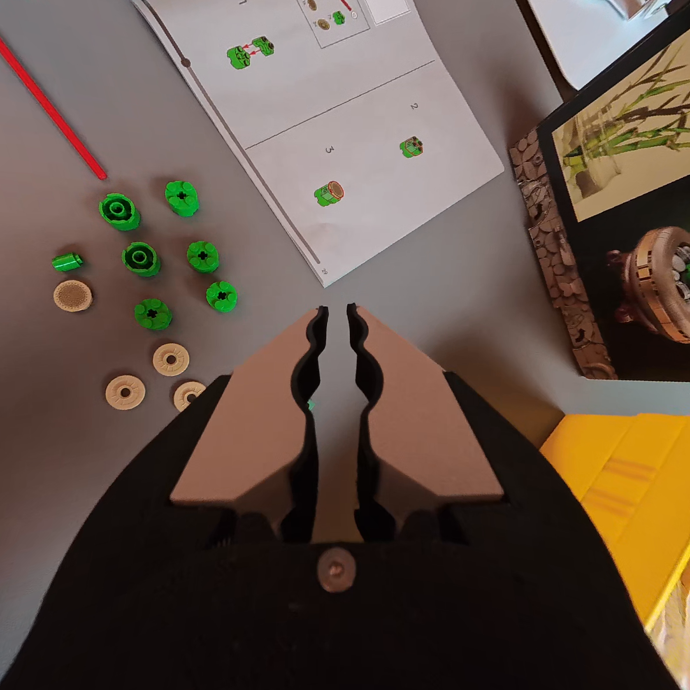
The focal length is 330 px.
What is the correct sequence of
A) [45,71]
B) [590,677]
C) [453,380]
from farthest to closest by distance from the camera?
[45,71]
[453,380]
[590,677]

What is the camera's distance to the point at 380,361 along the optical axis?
10.1 cm

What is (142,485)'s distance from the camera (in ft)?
0.219

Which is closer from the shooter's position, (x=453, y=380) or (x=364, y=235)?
(x=453, y=380)

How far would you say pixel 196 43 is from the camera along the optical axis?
0.190 metres

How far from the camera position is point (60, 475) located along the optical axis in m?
0.163

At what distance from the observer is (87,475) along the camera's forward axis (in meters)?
0.166

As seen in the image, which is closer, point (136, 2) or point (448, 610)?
point (448, 610)

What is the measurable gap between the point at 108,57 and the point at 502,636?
0.283 m

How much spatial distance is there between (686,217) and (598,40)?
235mm

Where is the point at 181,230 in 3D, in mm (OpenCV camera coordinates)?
(-92, -66, 186)

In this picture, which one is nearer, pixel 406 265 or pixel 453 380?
pixel 453 380

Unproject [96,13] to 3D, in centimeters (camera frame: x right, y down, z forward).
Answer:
(-13.7, -18.4, 17.8)

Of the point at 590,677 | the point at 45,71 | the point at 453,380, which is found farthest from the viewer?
the point at 45,71

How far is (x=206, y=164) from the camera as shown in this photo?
191 millimetres

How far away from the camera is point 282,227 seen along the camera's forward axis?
203 millimetres

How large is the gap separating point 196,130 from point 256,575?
0.740ft

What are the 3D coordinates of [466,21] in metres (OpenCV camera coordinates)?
(0.095, -0.252, 0.253)

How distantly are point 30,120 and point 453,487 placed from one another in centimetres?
25.4

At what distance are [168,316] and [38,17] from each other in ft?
0.566

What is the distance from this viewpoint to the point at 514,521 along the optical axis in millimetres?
61

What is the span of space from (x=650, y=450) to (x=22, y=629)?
32.6 cm

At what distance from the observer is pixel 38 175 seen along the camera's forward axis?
0.547 feet
